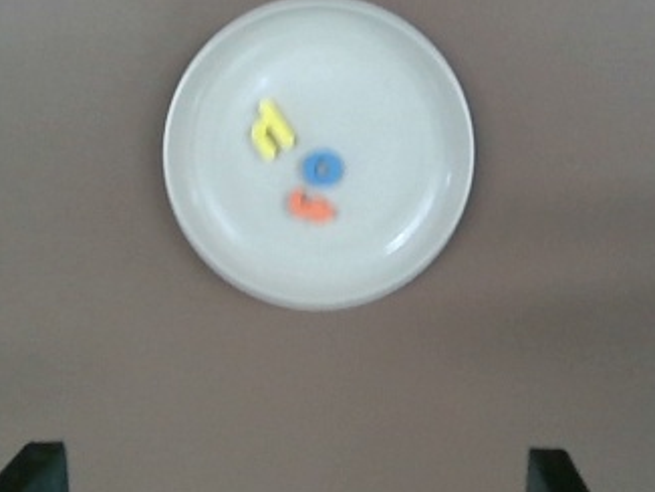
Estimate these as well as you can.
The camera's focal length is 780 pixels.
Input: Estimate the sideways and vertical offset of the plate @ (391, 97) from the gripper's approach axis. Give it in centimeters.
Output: Move 3.8 cm to the right and 7.3 cm up.
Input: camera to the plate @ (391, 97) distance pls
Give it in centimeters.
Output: 51.1 cm.
